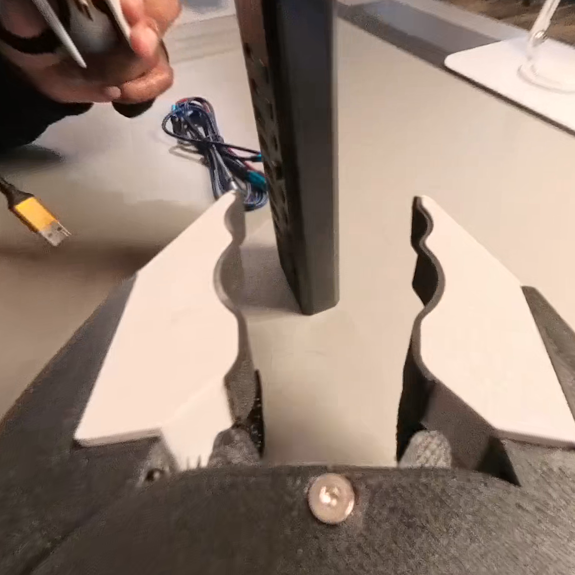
Q1. Tell me: point column 556, row 367 or point column 36, row 315, which is nearer the camera?
A1. point column 556, row 367

Q2. I need to know: is point column 70, row 159 over 0.8 meters from the camera? Reply YES or NO.
A2. NO

Q3. between point column 215, row 171 and point column 196, row 434 which is further from camera
A3. point column 215, row 171

Q4. So how far is point column 556, row 367 from point column 135, row 90? No need to be exact.
A4. approx. 0.28 meters

Q5. Camera-to-point column 46, row 434 range? No need to be exact.
A5. approx. 0.07 meters

